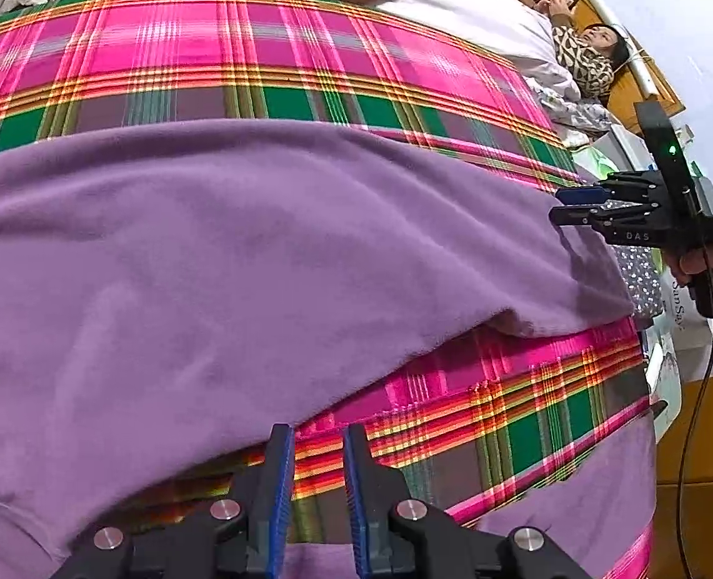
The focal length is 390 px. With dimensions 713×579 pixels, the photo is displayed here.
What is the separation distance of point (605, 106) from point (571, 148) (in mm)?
388

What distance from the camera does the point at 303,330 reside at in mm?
188

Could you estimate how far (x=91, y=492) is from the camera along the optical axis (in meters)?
0.117

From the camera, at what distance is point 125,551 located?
0.176 ft

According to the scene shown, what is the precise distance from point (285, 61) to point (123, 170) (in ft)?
0.502

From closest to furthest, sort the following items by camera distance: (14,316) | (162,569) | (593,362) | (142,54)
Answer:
(162,569), (14,316), (142,54), (593,362)

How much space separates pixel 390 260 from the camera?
221mm

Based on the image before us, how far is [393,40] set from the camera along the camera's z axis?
324 millimetres

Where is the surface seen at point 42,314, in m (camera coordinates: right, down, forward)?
(-0.148, 0.008, 0.138)

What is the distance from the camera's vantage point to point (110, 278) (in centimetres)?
15.8

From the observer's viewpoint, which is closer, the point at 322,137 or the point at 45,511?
the point at 45,511

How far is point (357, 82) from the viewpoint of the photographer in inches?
10.92

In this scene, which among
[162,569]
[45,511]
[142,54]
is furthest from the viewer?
[142,54]

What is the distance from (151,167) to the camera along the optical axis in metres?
0.187

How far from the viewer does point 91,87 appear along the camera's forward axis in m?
0.187

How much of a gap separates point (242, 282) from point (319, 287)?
0.131 ft

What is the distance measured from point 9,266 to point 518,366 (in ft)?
1.030

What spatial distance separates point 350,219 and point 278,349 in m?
0.087

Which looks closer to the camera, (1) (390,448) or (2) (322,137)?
(1) (390,448)

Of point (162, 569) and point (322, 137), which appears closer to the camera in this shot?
point (162, 569)

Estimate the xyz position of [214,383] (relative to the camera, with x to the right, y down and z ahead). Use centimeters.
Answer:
(-6.4, 4.2, 16.1)

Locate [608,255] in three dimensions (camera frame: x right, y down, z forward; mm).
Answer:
(271, -43, 347)

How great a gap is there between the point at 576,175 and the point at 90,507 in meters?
0.505
